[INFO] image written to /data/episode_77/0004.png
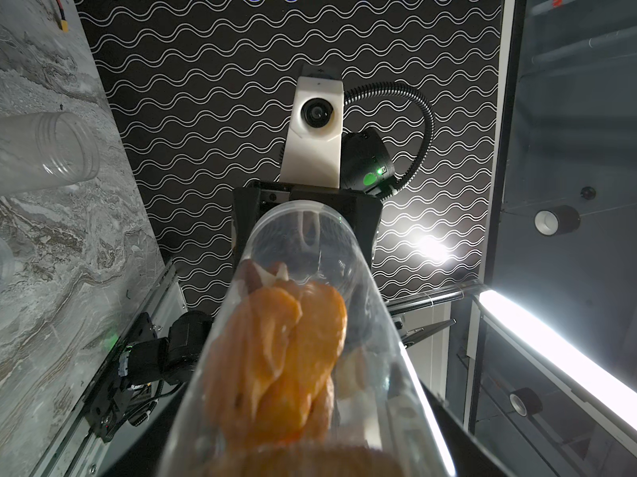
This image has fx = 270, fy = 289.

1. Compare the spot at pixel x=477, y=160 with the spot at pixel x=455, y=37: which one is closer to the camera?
The spot at pixel x=455, y=37
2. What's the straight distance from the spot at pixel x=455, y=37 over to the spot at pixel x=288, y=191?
0.70m
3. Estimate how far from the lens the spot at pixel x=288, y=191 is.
0.20m
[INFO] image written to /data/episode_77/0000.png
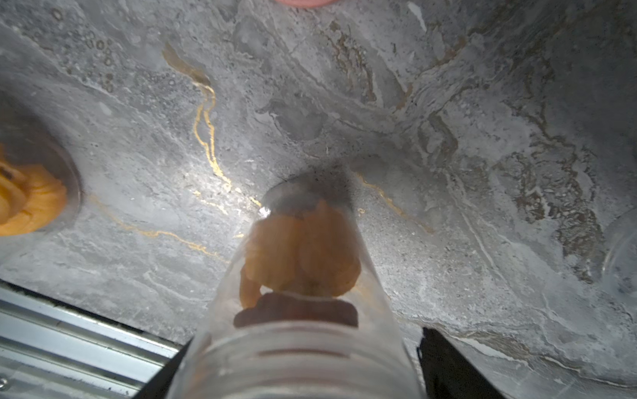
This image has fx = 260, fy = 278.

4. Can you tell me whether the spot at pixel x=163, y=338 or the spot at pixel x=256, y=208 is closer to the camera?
The spot at pixel x=256, y=208
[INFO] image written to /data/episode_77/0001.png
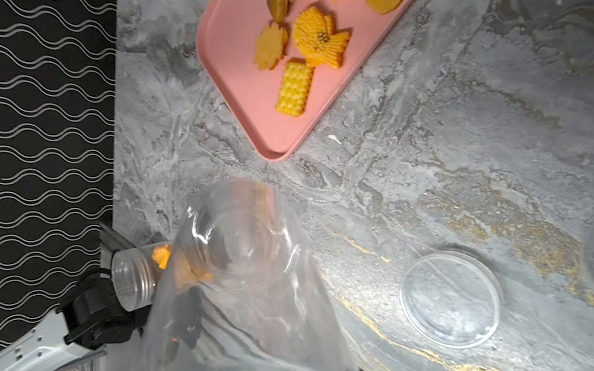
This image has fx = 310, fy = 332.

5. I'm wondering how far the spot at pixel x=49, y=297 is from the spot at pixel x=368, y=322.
0.72m
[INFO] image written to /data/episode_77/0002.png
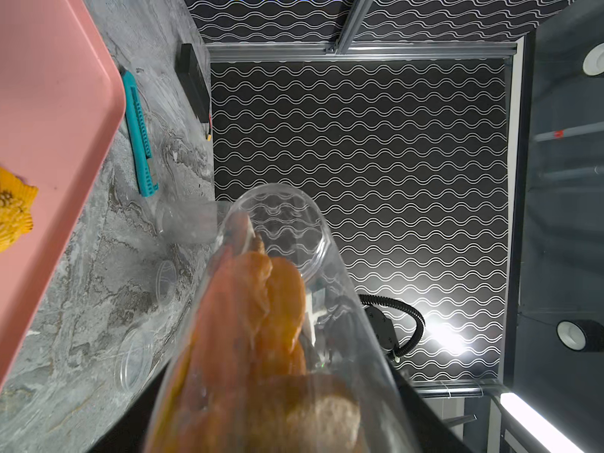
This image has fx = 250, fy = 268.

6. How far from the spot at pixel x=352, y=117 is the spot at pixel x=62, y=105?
0.73m
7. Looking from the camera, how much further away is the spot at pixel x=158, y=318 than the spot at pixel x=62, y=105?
0.19m
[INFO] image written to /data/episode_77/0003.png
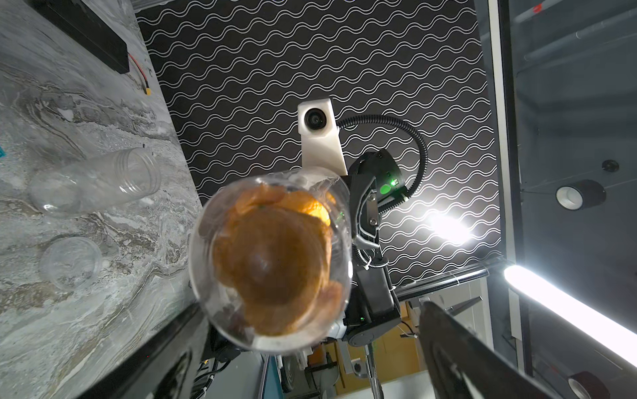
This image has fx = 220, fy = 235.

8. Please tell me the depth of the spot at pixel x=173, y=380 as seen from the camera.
0.08m
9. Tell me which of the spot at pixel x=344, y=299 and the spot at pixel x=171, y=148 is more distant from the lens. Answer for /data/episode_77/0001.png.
The spot at pixel x=171, y=148
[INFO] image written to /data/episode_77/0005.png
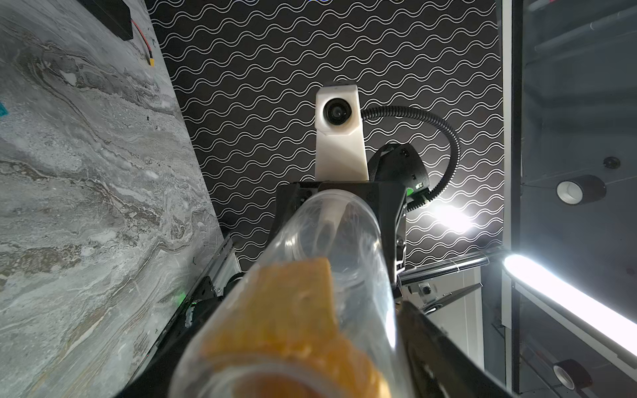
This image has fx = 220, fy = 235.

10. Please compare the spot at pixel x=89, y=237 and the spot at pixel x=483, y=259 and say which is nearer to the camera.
The spot at pixel x=89, y=237
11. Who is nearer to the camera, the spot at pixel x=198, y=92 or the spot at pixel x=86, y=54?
The spot at pixel x=86, y=54
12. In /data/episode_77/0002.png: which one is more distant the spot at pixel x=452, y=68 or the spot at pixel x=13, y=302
The spot at pixel x=452, y=68
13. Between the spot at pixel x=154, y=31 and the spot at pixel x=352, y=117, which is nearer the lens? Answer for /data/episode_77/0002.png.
The spot at pixel x=154, y=31
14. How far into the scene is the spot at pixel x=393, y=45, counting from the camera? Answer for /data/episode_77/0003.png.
0.65m
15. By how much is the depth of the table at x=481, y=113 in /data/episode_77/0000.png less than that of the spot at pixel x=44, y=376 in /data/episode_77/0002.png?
0.04m
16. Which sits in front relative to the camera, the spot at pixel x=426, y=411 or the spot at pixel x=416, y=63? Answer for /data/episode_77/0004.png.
The spot at pixel x=426, y=411
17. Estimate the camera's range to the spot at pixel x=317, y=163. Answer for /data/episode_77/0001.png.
0.32m
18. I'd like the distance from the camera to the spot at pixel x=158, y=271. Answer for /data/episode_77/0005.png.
0.41m
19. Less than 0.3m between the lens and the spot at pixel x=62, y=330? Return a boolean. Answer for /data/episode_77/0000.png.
True
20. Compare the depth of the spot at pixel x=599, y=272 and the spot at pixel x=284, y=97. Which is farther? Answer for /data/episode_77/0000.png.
The spot at pixel x=599, y=272
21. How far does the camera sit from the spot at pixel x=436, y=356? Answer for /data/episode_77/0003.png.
0.08m
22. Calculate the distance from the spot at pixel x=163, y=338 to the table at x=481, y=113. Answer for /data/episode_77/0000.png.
0.25m
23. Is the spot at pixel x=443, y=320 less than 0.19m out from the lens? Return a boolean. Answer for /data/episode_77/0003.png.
True
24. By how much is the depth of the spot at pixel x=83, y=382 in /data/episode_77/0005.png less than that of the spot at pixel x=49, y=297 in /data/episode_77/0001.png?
0.36m
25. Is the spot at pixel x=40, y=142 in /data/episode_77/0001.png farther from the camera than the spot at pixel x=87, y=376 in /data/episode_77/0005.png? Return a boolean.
True
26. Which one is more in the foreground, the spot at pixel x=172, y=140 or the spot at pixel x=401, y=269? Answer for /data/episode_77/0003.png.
The spot at pixel x=172, y=140
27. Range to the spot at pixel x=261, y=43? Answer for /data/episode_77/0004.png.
0.57m
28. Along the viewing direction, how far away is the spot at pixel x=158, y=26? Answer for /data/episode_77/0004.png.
0.52m
